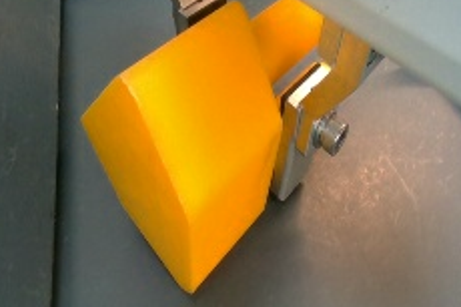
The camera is 11.8 centimeters above the table.
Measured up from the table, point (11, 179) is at 2.1 centimeters.
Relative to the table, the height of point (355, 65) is 5.1 centimeters.
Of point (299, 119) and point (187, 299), point (187, 299) is lower.
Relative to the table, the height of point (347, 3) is 8.3 centimeters.
